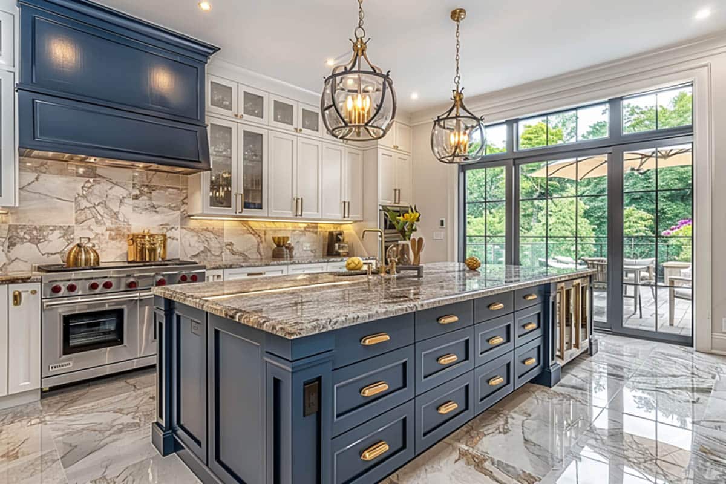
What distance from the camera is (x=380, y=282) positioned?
2.38m

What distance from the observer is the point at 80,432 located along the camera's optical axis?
229 cm

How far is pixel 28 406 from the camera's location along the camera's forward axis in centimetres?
268

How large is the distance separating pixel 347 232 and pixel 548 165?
9.11ft

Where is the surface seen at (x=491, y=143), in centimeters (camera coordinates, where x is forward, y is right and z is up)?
(532, 173, 133)

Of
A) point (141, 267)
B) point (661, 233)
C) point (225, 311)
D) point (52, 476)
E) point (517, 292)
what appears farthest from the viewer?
point (661, 233)

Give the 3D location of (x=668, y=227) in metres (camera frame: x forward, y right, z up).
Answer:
(4.04, 3.14, 0.15)

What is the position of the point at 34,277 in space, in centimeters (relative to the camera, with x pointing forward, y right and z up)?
(274, -228, -25)

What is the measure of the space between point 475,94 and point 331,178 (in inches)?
85.7

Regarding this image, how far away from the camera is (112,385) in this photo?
303cm

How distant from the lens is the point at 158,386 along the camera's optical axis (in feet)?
6.74

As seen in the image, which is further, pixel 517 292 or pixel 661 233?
pixel 661 233

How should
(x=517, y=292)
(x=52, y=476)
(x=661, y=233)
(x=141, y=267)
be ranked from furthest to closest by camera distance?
(x=661, y=233) → (x=141, y=267) → (x=517, y=292) → (x=52, y=476)

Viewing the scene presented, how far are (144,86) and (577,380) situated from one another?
4.27 m

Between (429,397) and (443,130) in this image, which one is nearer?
(429,397)

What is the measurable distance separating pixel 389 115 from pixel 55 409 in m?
2.88

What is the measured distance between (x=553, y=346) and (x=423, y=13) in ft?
9.27

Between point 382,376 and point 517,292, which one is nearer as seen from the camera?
point 382,376

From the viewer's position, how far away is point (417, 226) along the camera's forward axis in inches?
236

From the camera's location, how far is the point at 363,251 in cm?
555

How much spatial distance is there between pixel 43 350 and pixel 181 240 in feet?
5.22

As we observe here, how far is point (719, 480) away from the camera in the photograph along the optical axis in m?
1.79

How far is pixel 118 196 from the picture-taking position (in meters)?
3.71
